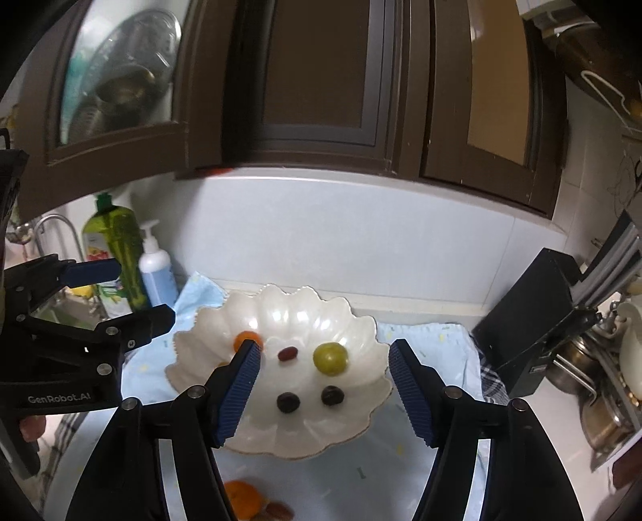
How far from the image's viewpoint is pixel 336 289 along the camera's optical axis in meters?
0.42

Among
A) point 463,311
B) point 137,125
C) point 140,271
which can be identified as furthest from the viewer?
point 463,311

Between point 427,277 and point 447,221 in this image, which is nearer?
point 447,221

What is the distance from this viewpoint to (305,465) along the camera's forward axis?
21.5cm

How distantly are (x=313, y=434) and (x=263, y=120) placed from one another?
21.11 inches

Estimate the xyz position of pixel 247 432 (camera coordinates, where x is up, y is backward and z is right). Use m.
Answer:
(-0.176, -0.228, -0.086)

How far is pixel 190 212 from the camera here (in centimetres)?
36.4

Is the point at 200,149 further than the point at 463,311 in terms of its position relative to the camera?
No

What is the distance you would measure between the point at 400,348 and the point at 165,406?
0.331 feet

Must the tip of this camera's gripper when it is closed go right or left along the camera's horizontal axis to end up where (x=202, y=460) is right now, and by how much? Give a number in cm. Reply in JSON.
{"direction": "left", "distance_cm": 3.3}

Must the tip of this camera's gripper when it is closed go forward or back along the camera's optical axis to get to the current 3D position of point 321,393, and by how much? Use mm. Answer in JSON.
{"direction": "forward", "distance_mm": 172}

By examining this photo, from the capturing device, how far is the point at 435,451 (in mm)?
227

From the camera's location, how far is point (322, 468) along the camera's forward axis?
0.700 feet

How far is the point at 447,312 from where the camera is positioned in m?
0.42

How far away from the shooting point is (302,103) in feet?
1.32

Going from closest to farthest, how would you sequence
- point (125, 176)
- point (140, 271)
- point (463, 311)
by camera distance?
point (125, 176) < point (140, 271) < point (463, 311)

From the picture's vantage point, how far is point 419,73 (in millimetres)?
285

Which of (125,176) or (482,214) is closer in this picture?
(125,176)

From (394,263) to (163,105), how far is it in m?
0.46

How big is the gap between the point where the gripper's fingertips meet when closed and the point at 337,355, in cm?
19.7

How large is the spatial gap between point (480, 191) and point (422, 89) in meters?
0.21

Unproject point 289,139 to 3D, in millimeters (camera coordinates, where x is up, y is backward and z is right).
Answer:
(271, -435, -69)

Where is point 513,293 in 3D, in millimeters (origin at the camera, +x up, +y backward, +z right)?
(-29, -308, 299)

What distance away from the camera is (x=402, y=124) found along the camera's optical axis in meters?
0.34

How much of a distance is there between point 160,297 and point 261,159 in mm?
314

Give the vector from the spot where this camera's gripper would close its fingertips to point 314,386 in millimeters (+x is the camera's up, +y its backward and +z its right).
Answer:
(-113, -182, -15)

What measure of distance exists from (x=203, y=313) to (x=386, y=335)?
30.1cm
